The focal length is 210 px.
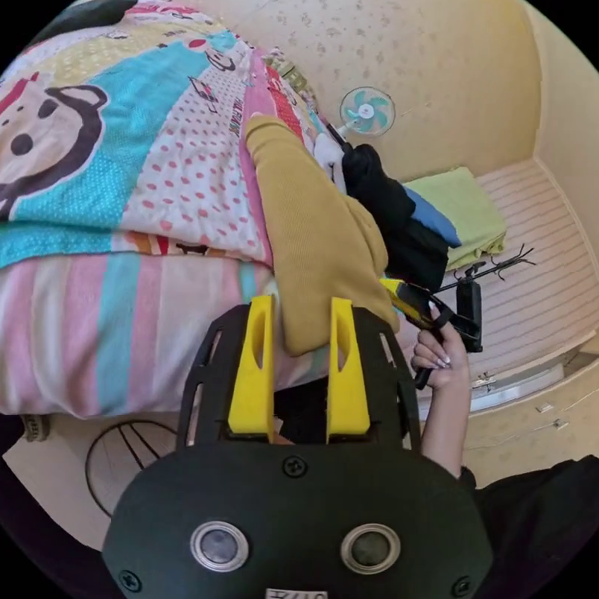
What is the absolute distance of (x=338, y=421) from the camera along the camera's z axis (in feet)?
0.205

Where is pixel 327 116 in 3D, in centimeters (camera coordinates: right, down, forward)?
(18.7, -129.9, 115.7)

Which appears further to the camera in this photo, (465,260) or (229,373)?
(465,260)

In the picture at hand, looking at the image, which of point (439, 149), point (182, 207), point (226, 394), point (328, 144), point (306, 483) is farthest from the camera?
point (439, 149)

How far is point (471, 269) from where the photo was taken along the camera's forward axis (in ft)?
5.169

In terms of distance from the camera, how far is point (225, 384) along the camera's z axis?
2.88 inches

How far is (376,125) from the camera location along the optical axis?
1044 mm

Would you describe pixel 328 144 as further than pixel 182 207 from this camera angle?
Yes

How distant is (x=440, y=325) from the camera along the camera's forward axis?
0.226 meters

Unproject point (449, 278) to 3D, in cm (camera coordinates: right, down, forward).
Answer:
(152.1, -22.3, 180.8)

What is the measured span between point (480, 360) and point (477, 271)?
89.4 cm

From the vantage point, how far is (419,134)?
1.342 m

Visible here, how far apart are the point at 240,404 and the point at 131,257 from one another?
87 millimetres

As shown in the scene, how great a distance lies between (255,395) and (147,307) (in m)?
0.068

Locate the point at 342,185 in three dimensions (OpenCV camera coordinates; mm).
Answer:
(103, -278, 466)

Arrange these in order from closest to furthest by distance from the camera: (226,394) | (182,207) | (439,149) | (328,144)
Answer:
(226,394)
(182,207)
(328,144)
(439,149)

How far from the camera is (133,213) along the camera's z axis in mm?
84

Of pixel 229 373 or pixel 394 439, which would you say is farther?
pixel 229 373

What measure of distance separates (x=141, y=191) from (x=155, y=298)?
64 mm

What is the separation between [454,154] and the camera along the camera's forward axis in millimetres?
1513

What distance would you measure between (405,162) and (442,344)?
215.3 cm

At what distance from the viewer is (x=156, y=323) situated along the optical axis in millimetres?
90

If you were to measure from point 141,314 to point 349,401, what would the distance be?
0.099 metres
